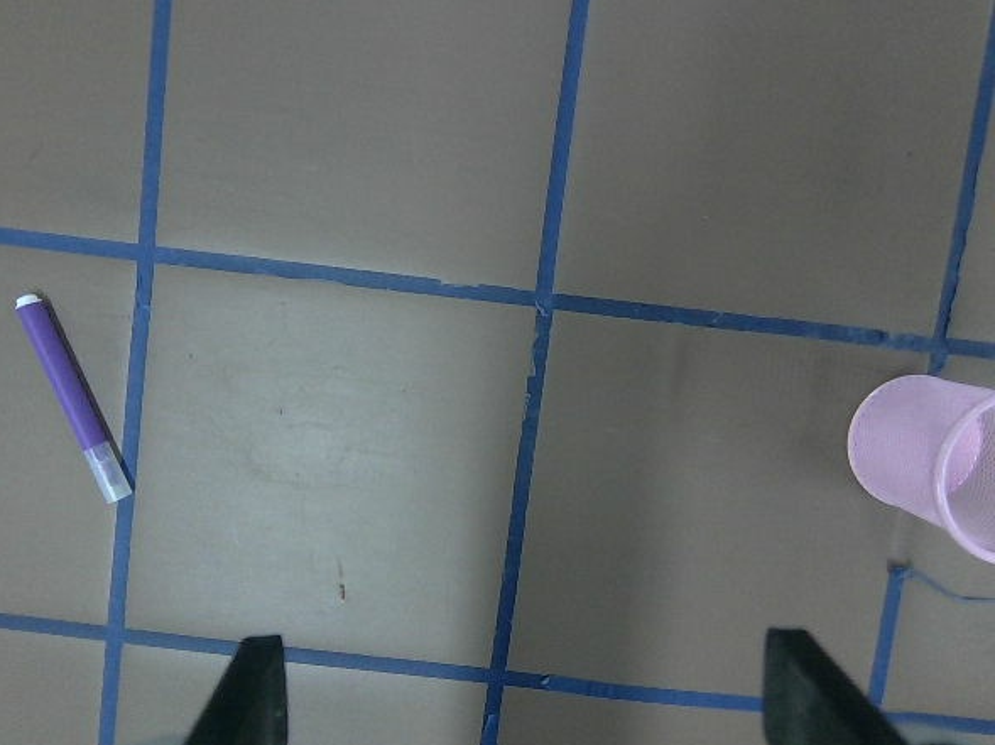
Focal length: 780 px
Q: Give me the range from the camera to the purple pen at x=32, y=309.
A: 18.3 inches
Q: For alignment with the purple pen at x=32, y=309, how much vertical motion in the tool frame does the gripper need?
A: Up: 2.2 inches
Q: State whether the purple pen at x=32, y=309 appears left or right of the gripper.
A: Left
